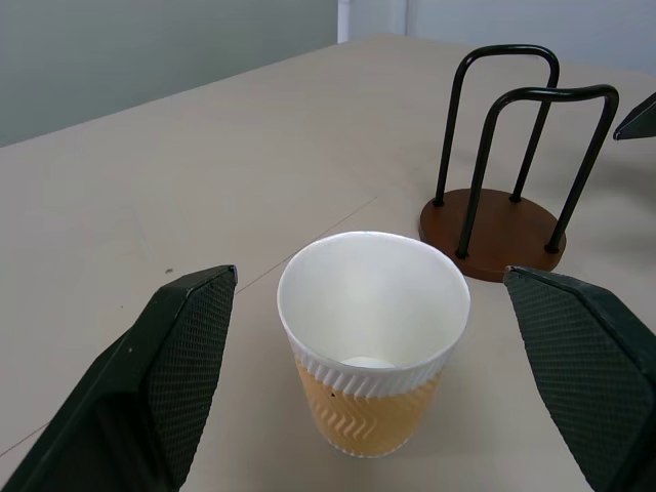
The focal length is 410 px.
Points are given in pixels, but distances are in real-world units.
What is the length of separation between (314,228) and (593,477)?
0.275 metres

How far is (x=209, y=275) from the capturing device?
0.091 metres

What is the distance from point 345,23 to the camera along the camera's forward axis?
929 millimetres

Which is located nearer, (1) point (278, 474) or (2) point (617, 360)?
(2) point (617, 360)

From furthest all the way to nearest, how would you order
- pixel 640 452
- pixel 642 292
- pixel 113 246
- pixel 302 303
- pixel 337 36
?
pixel 337 36 > pixel 113 246 > pixel 642 292 > pixel 302 303 > pixel 640 452

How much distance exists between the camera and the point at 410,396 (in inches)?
5.75

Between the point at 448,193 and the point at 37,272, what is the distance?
338 mm

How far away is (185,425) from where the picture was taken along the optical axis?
0.234 feet

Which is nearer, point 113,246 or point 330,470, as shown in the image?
point 330,470

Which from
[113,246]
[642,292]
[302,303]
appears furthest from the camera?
[113,246]

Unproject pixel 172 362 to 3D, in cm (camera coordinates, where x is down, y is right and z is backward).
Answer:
(1.9, -2.6, -6.6)

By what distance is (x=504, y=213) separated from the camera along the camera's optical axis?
318mm

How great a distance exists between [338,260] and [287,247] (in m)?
0.132

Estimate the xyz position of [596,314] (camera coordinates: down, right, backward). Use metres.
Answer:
(0.012, 0.047, -0.071)

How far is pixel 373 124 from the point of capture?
47.9cm

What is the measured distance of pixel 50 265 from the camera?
1.031 ft

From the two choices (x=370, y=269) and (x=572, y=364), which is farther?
(x=370, y=269)

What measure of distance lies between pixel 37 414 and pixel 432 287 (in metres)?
0.222

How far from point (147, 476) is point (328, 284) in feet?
0.428

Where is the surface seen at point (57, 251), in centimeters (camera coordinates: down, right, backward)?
(0.3, -22.2, -32.8)

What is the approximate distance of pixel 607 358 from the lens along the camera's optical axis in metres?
0.067

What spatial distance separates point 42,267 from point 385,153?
12.83 inches

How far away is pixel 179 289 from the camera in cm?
7.7
